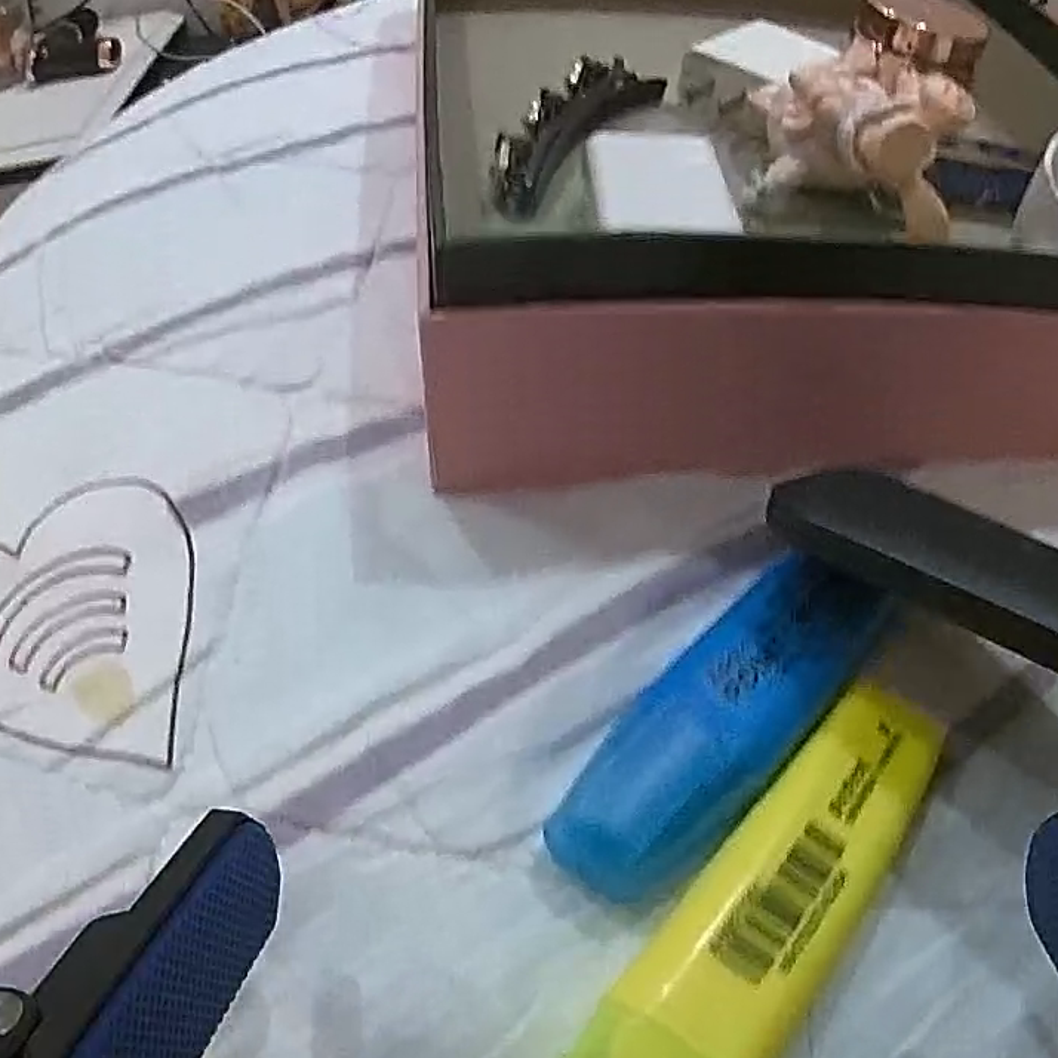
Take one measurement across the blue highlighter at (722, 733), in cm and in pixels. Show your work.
Actual span ≈ 2.6 cm
Opposite edges: (653, 677), (772, 774)
Apparent span = √((772 - 653)² + (774 - 677)²) = 154 px
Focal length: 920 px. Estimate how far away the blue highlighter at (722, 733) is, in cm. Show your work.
Distance = focal length × actual span / apparent span = 920 × 2.6 / 154 = 15.5 cm
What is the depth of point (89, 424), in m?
0.180
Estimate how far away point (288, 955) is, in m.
0.125
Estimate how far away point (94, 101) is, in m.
0.799
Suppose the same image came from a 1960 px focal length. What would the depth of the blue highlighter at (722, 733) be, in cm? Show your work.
Distance = focal length × actual span / apparent span = 1960 × 2.6 / 154 = 33.1 cm
